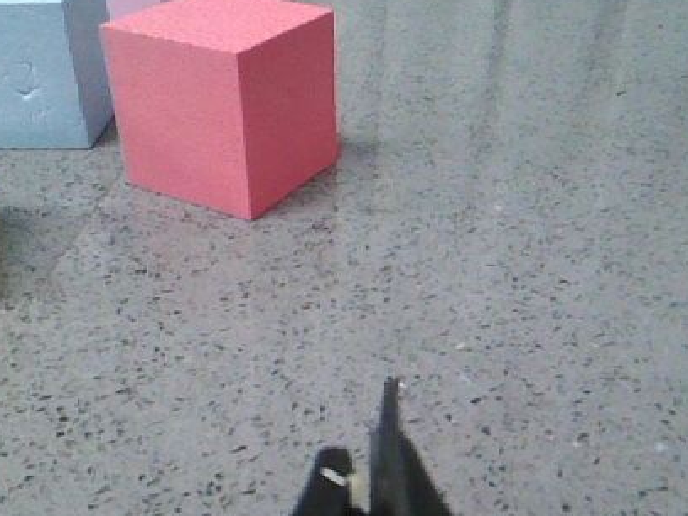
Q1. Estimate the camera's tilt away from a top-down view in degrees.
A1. 58

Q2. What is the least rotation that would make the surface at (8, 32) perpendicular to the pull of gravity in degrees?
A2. 90

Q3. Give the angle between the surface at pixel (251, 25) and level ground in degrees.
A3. 0

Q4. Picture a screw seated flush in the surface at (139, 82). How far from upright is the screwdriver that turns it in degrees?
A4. 90

